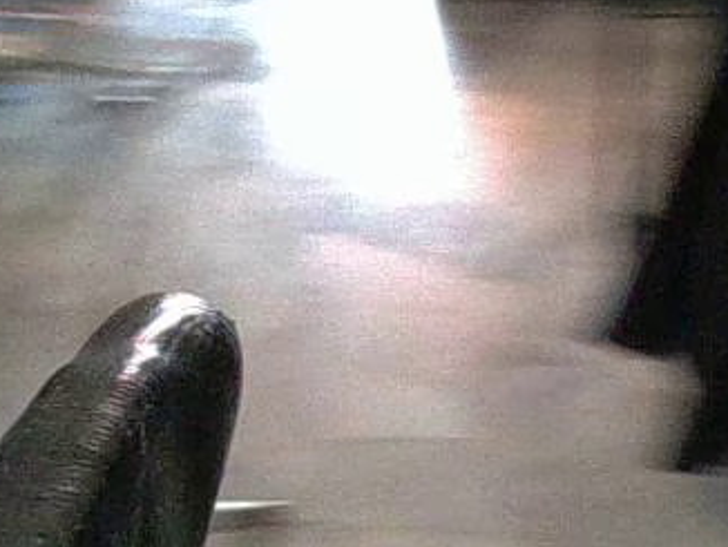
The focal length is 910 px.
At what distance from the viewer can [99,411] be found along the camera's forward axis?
74 millimetres

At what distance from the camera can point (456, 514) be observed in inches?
37.03

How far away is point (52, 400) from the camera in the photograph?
0.251 feet

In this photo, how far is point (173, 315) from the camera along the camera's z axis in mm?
96

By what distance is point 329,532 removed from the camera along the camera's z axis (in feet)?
3.10

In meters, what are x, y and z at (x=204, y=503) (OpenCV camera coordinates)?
(-0.016, 0.023, 0.094)

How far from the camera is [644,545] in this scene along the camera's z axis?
88.8 centimetres

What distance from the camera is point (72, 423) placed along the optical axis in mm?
72

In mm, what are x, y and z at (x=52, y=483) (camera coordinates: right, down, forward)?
(-22, 15, 65)

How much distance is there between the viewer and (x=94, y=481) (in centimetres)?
6.7

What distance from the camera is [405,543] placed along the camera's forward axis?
92.3cm
